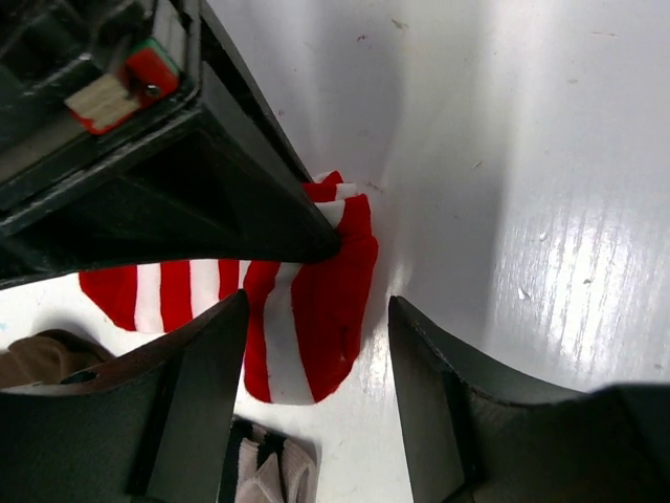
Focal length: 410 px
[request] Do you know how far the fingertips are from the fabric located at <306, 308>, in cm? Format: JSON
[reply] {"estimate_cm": 0.5}
